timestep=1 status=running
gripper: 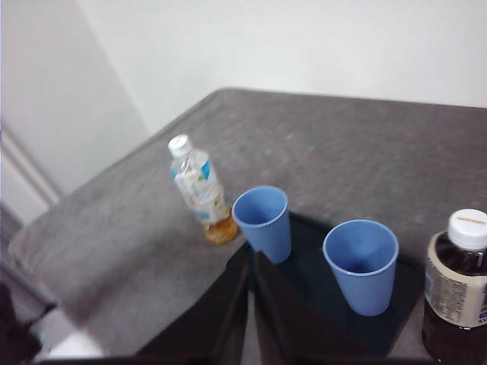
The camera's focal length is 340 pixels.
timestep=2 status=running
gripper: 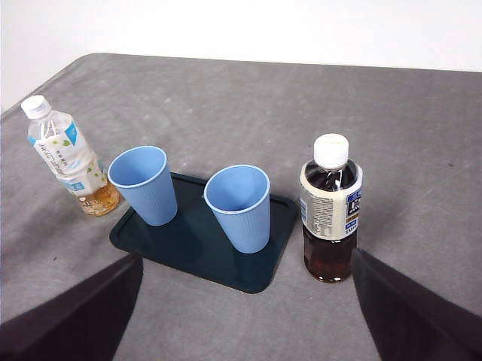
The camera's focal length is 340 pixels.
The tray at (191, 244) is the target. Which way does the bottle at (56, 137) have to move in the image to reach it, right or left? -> right
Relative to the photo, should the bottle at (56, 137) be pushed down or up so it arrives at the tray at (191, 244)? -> down
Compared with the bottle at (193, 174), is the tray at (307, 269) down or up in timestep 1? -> down
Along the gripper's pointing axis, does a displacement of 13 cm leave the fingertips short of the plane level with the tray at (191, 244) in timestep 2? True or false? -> true
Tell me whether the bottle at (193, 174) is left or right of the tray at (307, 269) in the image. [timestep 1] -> left
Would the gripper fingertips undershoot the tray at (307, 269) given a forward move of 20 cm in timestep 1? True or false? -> true
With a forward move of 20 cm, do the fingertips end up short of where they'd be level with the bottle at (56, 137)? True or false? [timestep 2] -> true
